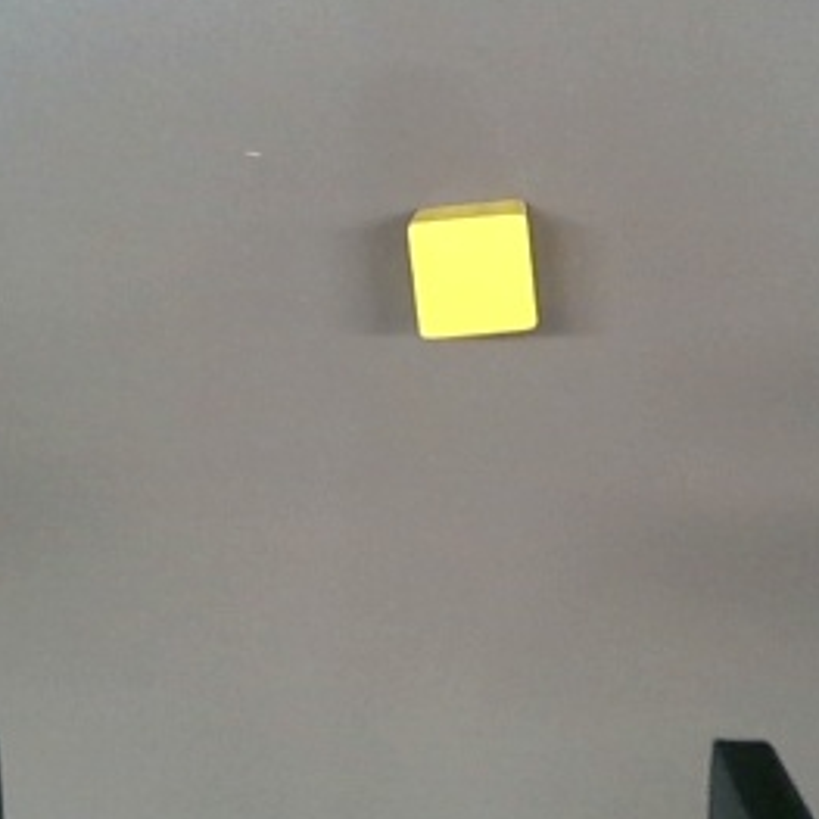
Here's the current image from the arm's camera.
Prompt: How wide is the yellow block, so I know how far to open the claw? Measure in cm. Just the number.
Response: 4.9

